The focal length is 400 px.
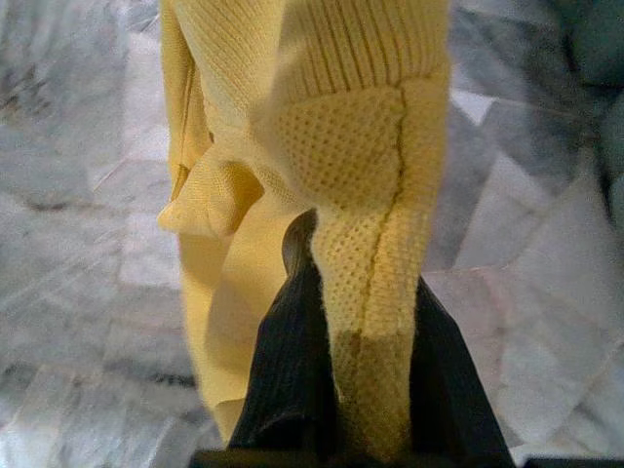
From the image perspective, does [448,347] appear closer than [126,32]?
Yes

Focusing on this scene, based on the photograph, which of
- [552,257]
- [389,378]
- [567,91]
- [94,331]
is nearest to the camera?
[389,378]

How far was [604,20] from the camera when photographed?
841mm

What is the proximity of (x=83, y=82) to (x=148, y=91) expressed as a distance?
0.506 ft

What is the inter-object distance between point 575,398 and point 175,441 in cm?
69.3

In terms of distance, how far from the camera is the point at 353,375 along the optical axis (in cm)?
5.7

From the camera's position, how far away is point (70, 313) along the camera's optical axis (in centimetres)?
68.7

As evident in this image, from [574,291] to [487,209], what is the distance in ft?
0.760

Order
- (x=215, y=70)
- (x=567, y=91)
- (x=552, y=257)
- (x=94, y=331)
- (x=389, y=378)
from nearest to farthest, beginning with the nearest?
(x=389, y=378), (x=215, y=70), (x=94, y=331), (x=552, y=257), (x=567, y=91)

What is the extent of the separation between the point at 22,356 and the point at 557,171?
1.110m

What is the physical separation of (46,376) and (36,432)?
81 millimetres

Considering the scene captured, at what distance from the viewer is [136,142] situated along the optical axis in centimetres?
83.4

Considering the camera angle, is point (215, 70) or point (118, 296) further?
point (118, 296)

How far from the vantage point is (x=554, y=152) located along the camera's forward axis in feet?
2.915

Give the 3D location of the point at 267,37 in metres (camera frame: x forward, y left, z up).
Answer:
(0.073, 0.009, 0.036)

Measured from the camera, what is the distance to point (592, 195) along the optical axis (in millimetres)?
856

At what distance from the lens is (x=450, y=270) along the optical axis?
76.7cm

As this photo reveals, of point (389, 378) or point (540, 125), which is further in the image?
point (540, 125)

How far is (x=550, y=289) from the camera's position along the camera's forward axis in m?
0.781

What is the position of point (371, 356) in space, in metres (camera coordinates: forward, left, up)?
(0.057, -0.008, -0.018)

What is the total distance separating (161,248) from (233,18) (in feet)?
2.365

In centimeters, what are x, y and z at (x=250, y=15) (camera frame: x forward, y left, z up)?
(7.7, 1.3, 4.3)

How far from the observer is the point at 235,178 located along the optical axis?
0.390 feet
